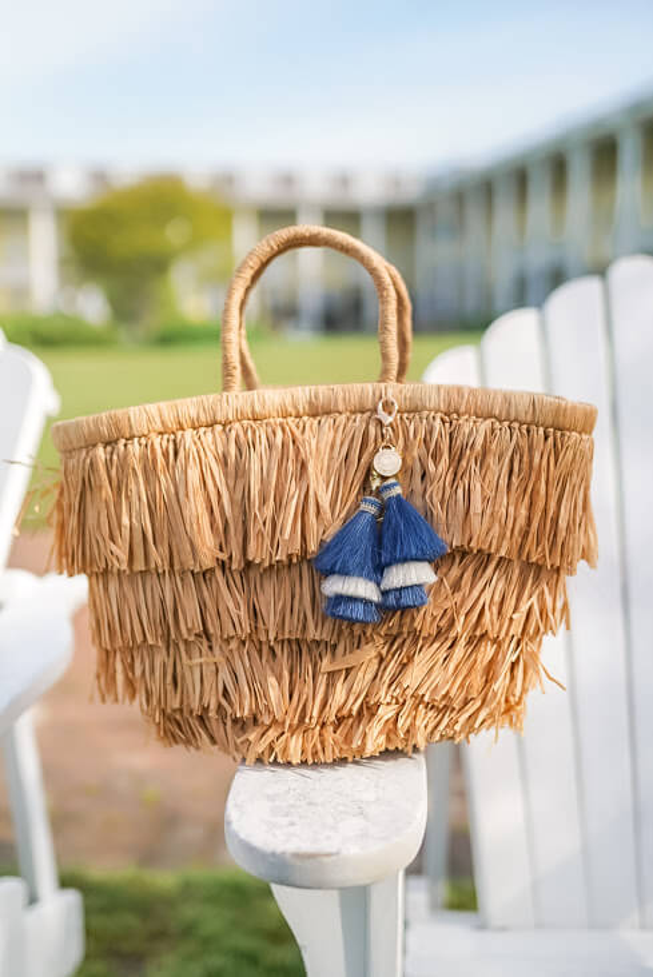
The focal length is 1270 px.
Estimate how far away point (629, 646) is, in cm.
143.0
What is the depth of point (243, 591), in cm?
100.0
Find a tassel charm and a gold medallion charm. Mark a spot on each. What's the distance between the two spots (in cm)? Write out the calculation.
Tassel charm: pixel (385, 558), depth ≈ 95.4 cm
Gold medallion charm: pixel (387, 447), depth ≈ 97.3 cm
Gap across the image ≈ 8.4 cm
Depth gap = 97.3 − 95.4 = 1.9 cm
Total distance = √(gap across the image² + depth gap²) = √(8.4² + 1.9²) = 8.6 cm
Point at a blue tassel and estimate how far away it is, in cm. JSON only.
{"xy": [405, 547], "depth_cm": 94.9}
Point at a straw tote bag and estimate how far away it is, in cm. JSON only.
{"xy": [290, 499], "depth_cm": 97.4}
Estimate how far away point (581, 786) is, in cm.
143.4
